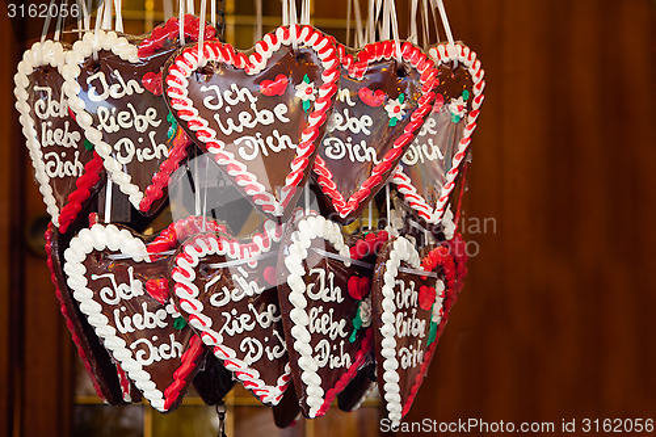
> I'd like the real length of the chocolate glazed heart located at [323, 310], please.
15.5 centimetres.
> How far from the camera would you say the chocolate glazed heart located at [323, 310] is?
89.2 centimetres.
